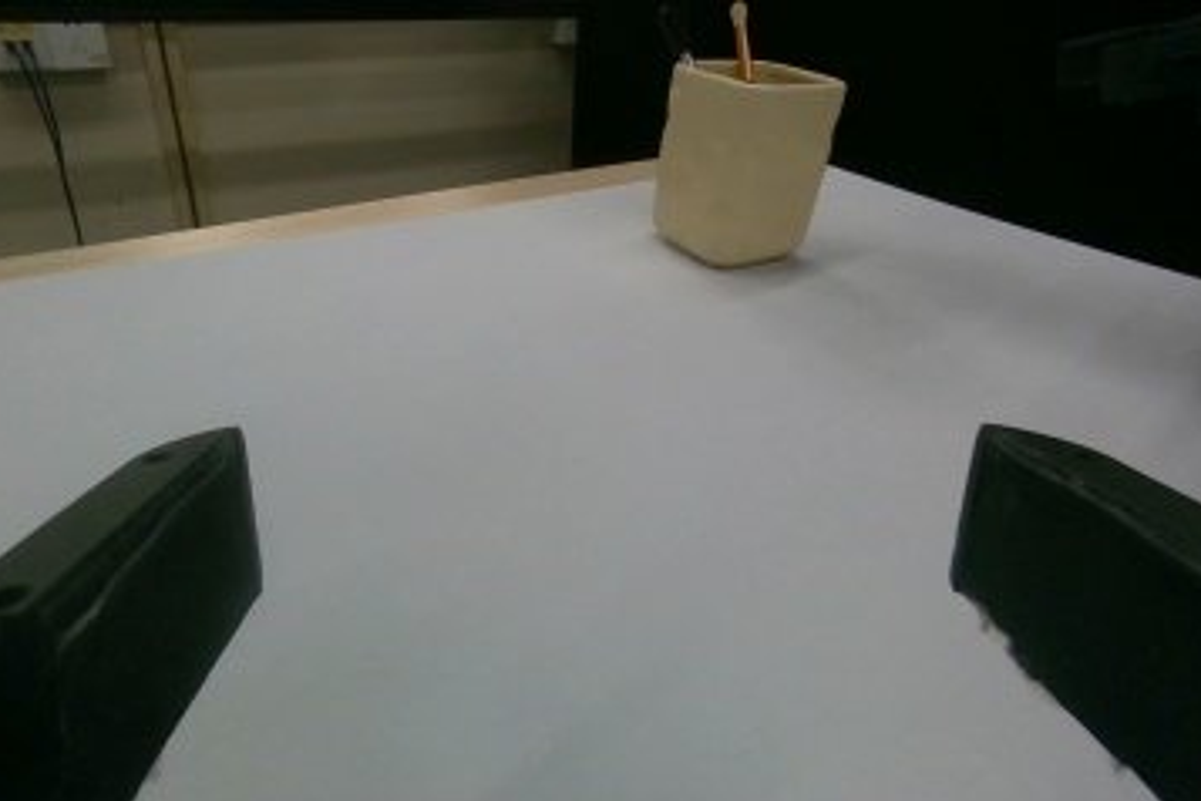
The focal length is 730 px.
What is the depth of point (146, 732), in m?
0.069
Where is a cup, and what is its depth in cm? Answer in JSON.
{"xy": [748, 143], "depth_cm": 41.6}
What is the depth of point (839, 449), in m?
0.309
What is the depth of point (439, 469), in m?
0.281
